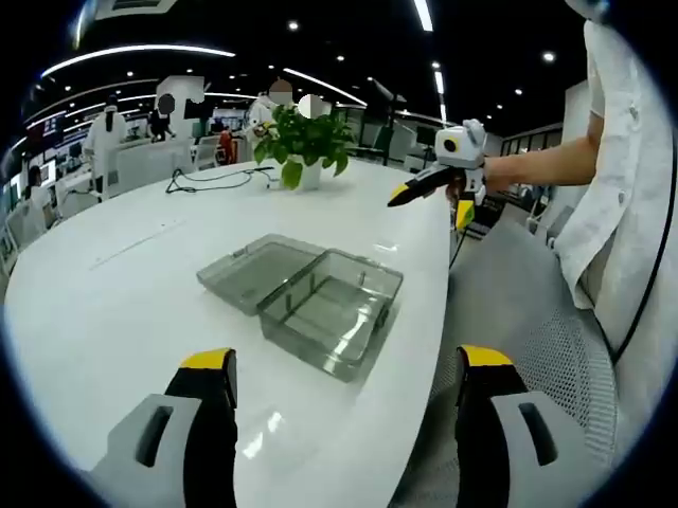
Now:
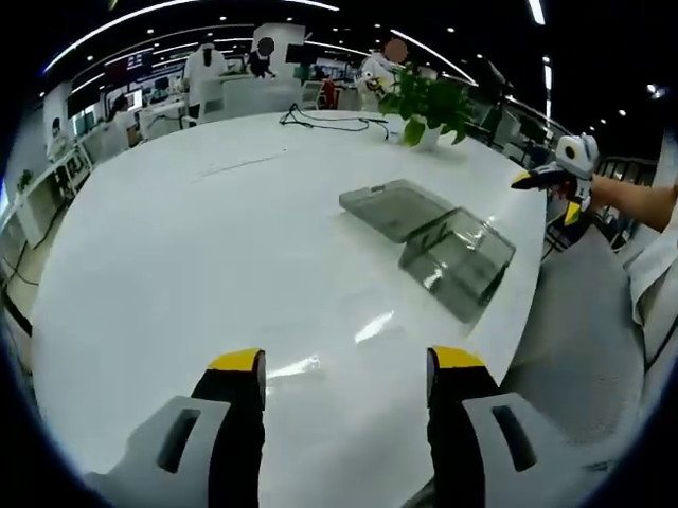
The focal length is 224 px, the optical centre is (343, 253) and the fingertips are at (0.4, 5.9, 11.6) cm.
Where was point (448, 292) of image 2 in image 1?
[325, 353]
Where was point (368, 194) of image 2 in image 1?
[229, 262]
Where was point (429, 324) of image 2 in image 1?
[307, 396]
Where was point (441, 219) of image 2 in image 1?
[304, 272]
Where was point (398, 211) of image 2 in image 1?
[262, 273]
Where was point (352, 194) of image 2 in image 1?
[211, 267]
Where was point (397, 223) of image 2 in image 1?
[252, 292]
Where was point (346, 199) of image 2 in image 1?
[206, 275]
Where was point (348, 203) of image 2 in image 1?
[207, 280]
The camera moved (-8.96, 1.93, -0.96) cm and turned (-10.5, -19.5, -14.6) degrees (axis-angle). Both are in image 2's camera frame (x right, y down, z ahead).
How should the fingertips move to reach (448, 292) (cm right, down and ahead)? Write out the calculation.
Match in image 1: (325, 353)
Lens distortion: too large to triangulate
Depth by eye ≈ 22.7 cm
Right of the camera ≈ 11.7 cm
Down from the camera ≈ 4.4 cm
Offset = (right, down, depth) − fingertips = (11.7, 4.4, 22.7) − (0.4, 5.9, 11.6) = (11.3, -1.5, 11.1) cm
Between the fingers? no
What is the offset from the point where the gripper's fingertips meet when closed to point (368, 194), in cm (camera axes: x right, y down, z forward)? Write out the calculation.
Match in image 1: (229, 262)
Lens distortion: too large to triangulate
Depth by eye ≈ 33.4 cm
Right of the camera ≈ 3.8 cm
Down from the camera ≈ -9.1 cm
Offset = (right, down, depth) − fingertips = (3.8, -9.1, 33.4) − (0.4, 5.9, 11.6) = (3.4, -15.0, 21.8) cm
Between the fingers? no
